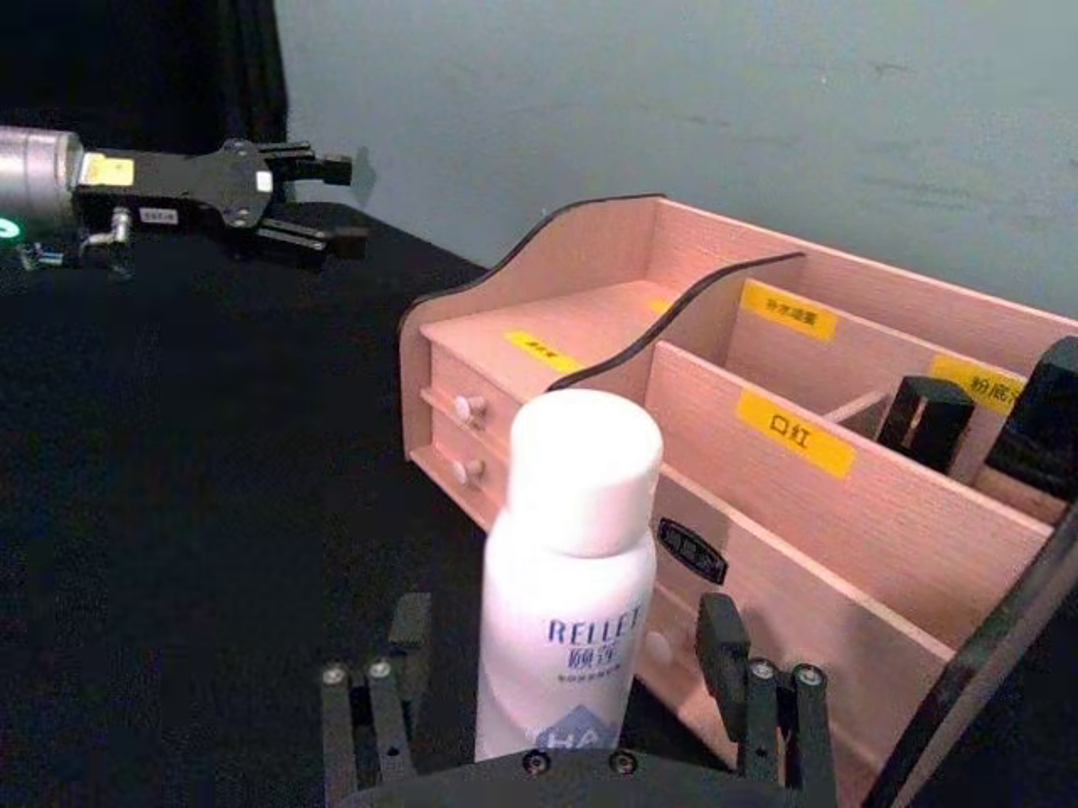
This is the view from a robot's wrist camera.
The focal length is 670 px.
What width must the gripper clear to close on the lid @ (585,445)? Reply in plain English.
Somewhere near 1.3 inches.
Depth estimate for the lid @ (585,445), please. Reply in plain English.
It's 5.8 inches away.
